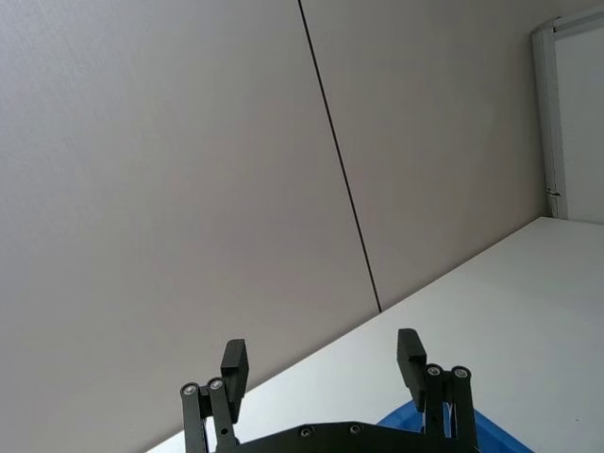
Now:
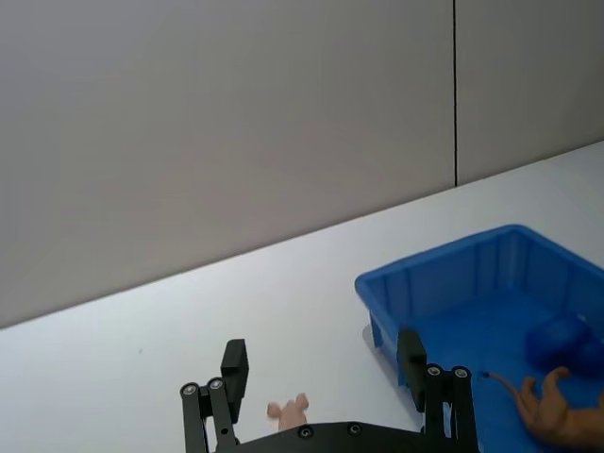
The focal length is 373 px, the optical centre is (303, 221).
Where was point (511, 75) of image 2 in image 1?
[406, 201]
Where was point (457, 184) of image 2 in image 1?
[381, 309]
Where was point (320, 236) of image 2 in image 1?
[249, 403]
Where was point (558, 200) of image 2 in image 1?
[474, 317]
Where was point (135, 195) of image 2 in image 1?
[20, 414]
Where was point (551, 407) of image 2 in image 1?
out of view
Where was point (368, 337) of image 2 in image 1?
out of view
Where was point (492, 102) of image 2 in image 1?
[394, 228]
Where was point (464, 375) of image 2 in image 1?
on the gripper
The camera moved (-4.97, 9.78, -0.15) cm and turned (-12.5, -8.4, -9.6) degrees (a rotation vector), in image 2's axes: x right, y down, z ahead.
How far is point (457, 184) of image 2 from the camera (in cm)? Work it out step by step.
Match in image 1: (381, 309)
Lens distortion: small
With the camera's turn undone = (381, 309) rotated by (12.5, 8.4, 9.6) degrees = (427, 244)
Shift in y = 244 - 184 = 60 px
Pixels from centre = 244 - 221 = 23 px
Depth = (focal length * move down - pixels from centre * move ahead) / shift = (373 * 9.78 - 23 * (-0.15)) / 60 = (3647.94 - (-3.45)) / 60 = 3651.39 / 60 = 60.9 cm
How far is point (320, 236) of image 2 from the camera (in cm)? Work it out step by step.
Match in image 1: (249, 403)
Lens distortion: small
With the camera's turn undone = (249, 403) rotated by (12.5, 8.4, 9.6) degrees = (285, 303)
Shift in y = 303 - 236 = 67 px
Pixels from centre = 303 - 221 = 82 px
Depth = (focal length * move down - pixels from centre * move ahead) / shift = (373 * 9.78 - 82 * (-0.15)) / 67 = (3647.94 - (-12.3)) / 67 = 3660.24 / 67 = 54.6 cm
